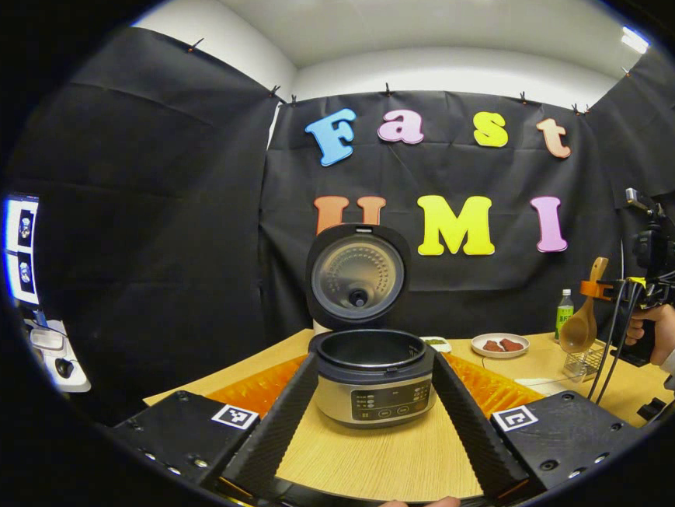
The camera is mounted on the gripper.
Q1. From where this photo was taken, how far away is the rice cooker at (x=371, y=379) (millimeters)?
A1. around 295 mm

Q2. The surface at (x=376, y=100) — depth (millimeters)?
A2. around 1053 mm

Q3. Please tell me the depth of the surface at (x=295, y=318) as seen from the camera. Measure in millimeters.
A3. around 1008 mm

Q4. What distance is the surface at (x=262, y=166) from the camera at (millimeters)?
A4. around 1084 mm

